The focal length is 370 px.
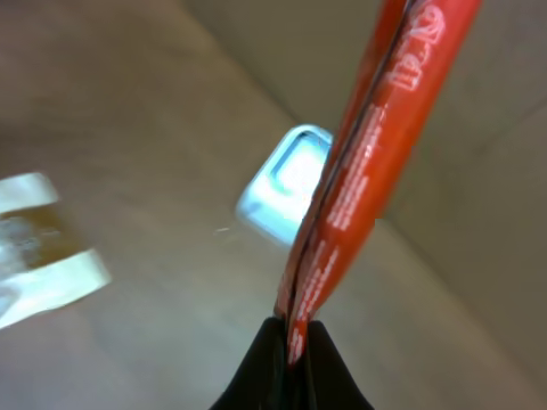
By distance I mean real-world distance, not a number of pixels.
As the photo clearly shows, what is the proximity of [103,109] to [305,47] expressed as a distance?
27.6cm

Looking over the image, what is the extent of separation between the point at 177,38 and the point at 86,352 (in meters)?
0.445

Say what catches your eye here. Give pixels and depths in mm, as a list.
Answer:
- red packet (376,148): 73 mm

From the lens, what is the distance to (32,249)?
0.380 m

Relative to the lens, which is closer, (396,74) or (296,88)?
(396,74)

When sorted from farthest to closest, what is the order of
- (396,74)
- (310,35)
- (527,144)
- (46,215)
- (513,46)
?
(310,35), (46,215), (527,144), (513,46), (396,74)

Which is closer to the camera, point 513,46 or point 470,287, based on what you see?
point 513,46

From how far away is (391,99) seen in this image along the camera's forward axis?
7.2 cm

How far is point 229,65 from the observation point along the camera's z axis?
0.573 metres

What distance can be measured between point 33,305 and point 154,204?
157mm

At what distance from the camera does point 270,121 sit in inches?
21.69

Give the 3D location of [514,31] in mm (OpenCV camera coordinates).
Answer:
(199, -144, 288)

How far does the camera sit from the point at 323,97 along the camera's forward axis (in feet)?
1.659

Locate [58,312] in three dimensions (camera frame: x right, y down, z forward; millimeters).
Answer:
(-217, 109, 389)

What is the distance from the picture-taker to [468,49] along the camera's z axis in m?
0.324

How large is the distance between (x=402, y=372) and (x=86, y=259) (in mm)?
392

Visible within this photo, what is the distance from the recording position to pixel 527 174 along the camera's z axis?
0.343m

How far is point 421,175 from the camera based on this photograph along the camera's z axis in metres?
0.447
